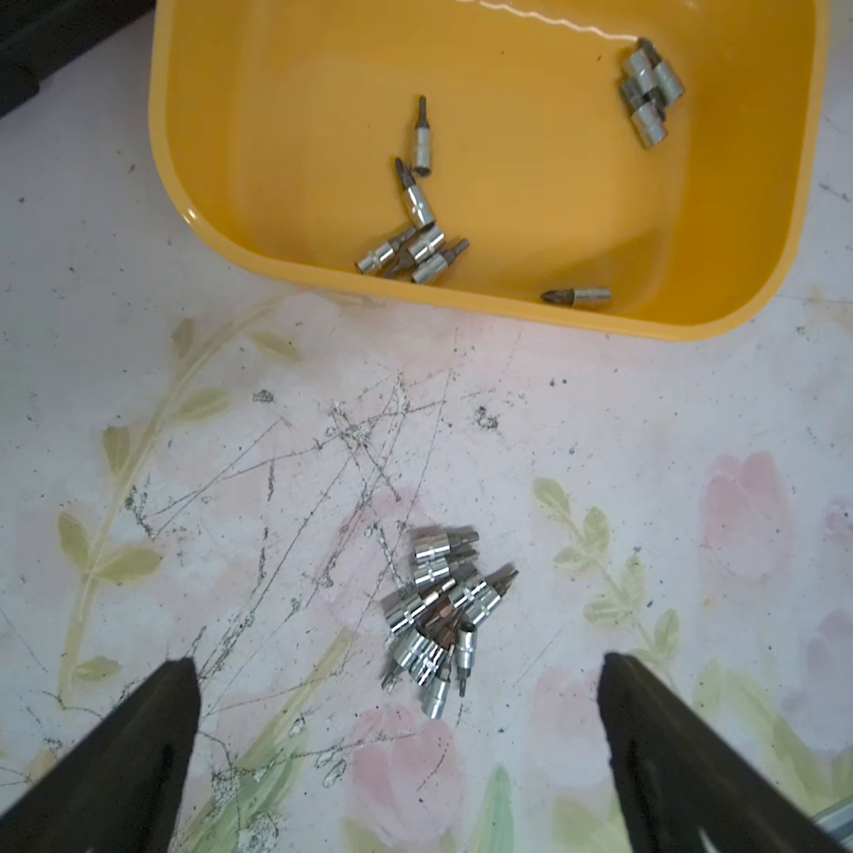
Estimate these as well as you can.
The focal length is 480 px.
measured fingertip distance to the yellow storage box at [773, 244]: 0.209 metres
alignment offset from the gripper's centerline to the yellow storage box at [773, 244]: right 0.148 metres and up 0.059 metres
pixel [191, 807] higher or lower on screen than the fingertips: lower
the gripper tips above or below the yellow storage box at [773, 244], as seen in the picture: below
